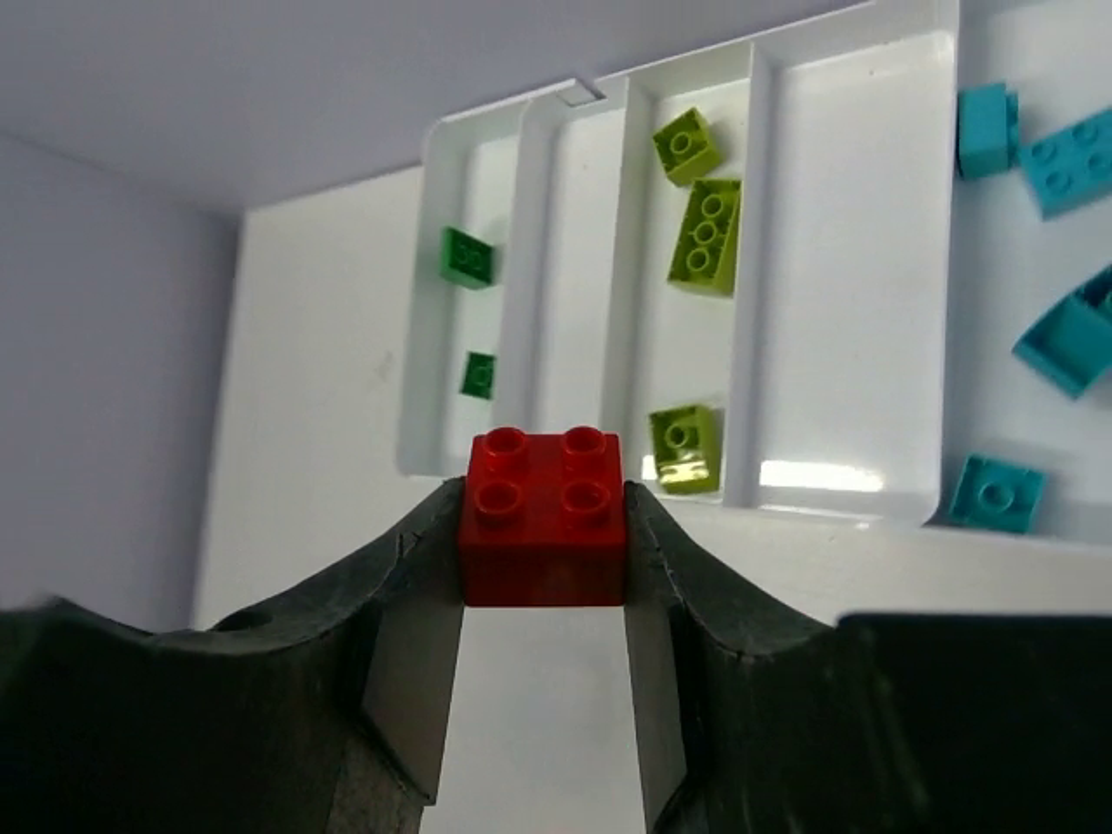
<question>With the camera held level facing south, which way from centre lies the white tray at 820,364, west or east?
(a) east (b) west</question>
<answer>b</answer>
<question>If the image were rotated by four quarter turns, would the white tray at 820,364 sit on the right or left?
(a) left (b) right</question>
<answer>b</answer>
